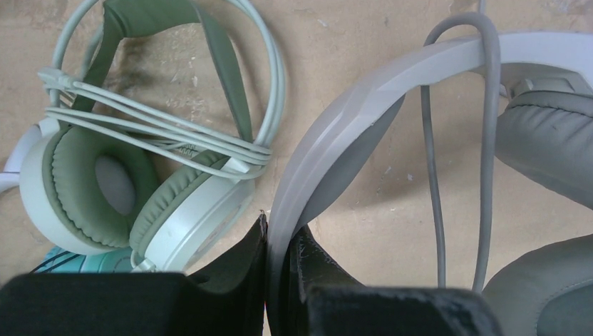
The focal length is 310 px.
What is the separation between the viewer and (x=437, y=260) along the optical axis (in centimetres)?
29.9

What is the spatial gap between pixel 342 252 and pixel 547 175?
213mm

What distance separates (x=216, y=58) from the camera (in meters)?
0.217

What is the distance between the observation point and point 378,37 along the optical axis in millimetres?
257

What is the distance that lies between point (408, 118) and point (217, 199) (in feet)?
0.586

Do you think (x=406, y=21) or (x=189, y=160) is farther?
(x=406, y=21)

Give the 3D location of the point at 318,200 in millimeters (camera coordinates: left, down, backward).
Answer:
(-8, 11, -107)

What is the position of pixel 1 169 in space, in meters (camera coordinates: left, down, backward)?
(0.283, 0.001, -0.296)

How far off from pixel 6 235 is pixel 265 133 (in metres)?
0.298

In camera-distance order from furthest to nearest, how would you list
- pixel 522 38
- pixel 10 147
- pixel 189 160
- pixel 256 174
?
pixel 10 147
pixel 256 174
pixel 189 160
pixel 522 38

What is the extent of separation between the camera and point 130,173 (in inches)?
10.47

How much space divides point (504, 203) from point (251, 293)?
0.292 metres

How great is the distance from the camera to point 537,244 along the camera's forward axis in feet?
0.956

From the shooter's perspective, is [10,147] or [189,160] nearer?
[189,160]

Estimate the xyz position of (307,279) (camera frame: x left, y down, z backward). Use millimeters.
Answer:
(-3, 28, -78)

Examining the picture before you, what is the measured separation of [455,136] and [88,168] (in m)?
0.293

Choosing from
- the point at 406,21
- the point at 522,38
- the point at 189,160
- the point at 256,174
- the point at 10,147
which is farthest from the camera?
the point at 10,147

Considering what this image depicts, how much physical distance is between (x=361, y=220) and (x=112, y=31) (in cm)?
25.8

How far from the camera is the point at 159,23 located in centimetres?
25.1

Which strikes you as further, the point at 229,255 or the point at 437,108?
the point at 437,108

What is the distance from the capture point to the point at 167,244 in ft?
0.648

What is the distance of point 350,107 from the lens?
0.332 ft

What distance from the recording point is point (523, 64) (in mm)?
96
